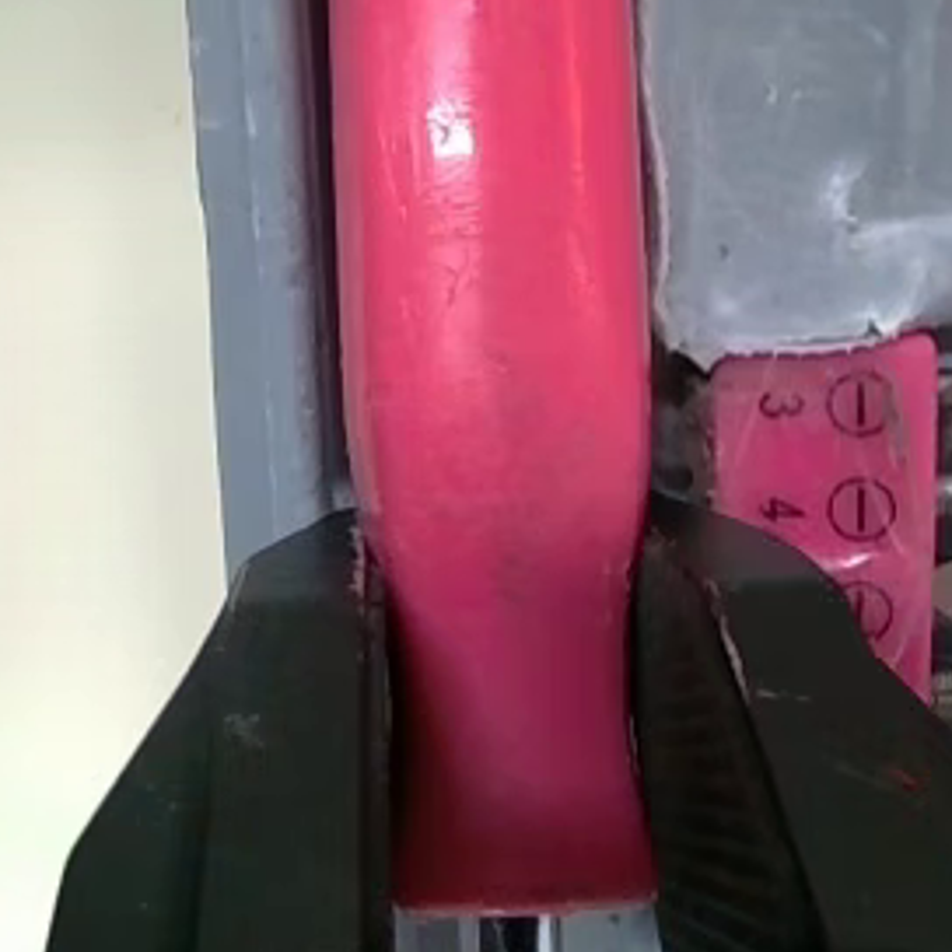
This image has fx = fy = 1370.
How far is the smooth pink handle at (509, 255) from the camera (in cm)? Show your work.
Physical size ~ 2.0 cm
Endpoints: (342, 264), (643, 249)
Apparent size = sqrt((643 - 342)**2 + (264 - 249)**2) = 301 px
Depth = focal length * physical size / apparent size = 1370 * 2.0 / 301 = 9.1 cm
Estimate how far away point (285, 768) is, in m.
0.067
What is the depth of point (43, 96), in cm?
12.4
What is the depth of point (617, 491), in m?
0.087
